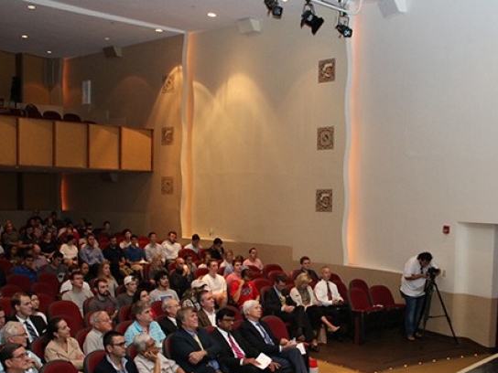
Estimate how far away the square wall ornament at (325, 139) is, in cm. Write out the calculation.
Opposite edges: (325, 126), (325, 150)
Real span ~ 36.8 cm
Apparent span = 150 - 126 = 24 px
Focal length ~ 670 px
Distance = focal length * real span / apparent span = 670 * 36.8 / 24 = 1027.3 cm
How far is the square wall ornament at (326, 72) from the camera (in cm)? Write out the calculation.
Opposite edges: (326, 58), (326, 82)
Real span ~ 36.6 cm
Apparent span = 82 - 58 = 24 px
Distance = focal length * real span / apparent span = 670 * 36.6 / 24 = 1021.8 cm
